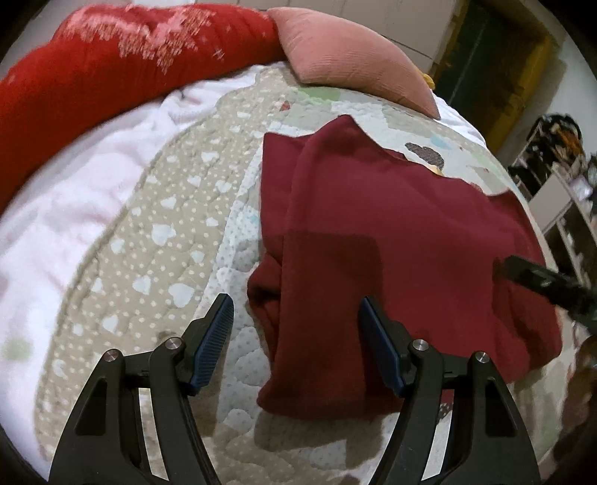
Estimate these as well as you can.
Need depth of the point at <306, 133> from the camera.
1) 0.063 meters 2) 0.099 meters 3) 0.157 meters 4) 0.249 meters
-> 4
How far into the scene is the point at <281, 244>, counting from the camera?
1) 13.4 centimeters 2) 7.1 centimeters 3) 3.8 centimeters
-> 1
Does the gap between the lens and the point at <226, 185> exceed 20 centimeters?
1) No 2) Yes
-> 1
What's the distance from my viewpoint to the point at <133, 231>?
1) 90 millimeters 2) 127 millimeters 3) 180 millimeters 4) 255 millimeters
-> 2
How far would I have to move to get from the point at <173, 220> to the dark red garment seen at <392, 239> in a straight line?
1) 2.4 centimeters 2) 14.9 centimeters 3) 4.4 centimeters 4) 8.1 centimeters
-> 2
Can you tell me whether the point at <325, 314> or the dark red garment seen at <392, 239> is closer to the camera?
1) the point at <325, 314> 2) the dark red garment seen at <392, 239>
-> 1
